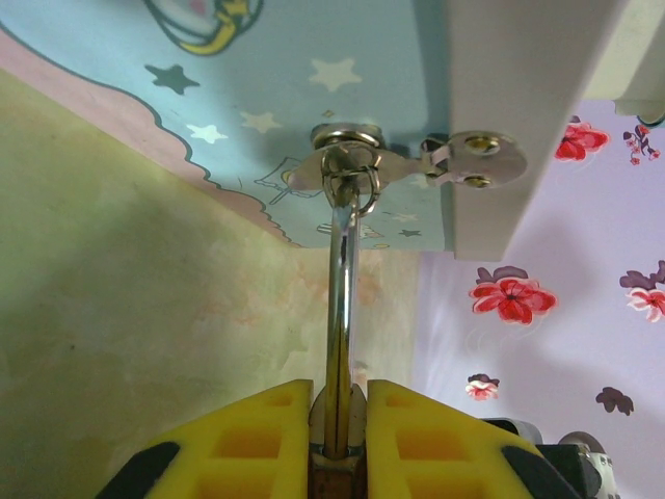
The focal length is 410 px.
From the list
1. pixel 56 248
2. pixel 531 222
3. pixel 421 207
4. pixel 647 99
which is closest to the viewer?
pixel 56 248

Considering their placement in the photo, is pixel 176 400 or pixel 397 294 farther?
pixel 397 294

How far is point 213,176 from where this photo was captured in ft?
0.29

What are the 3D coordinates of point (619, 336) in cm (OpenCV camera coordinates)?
(39.8, 12.1, 56.1)

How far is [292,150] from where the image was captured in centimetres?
7.4

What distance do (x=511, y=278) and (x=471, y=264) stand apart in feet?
0.20

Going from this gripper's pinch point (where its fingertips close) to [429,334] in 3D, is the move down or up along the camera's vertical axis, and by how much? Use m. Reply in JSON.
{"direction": "down", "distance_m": 0.101}

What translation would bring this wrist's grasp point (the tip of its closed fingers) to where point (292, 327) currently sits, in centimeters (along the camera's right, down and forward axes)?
(-1.6, 0.0, 6.1)

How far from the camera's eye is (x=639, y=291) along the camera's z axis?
571 millimetres

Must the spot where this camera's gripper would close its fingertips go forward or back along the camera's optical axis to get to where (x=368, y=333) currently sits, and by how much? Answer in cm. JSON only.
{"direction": "forward", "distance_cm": 18.9}

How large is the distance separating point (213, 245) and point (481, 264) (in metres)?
0.60

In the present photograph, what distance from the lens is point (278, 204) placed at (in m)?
0.10

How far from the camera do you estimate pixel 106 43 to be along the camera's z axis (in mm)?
52

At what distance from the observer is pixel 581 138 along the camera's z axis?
65.6cm

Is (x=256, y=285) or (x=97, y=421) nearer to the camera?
(x=97, y=421)

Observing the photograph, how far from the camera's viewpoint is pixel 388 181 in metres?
0.08

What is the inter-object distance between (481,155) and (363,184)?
21 millimetres

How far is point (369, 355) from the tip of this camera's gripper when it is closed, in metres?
0.20

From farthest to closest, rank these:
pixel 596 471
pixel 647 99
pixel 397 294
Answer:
pixel 397 294 → pixel 647 99 → pixel 596 471

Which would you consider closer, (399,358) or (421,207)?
(421,207)

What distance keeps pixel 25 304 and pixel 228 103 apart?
0.140 ft

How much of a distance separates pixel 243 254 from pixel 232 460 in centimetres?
6.8

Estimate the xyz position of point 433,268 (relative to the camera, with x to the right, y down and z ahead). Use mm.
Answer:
(163, 31, 658)

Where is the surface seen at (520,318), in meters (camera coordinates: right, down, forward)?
(0.277, 0.103, 0.601)

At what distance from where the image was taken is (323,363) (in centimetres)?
19.3

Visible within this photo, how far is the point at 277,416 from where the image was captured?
0.07 m

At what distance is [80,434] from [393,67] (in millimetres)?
77
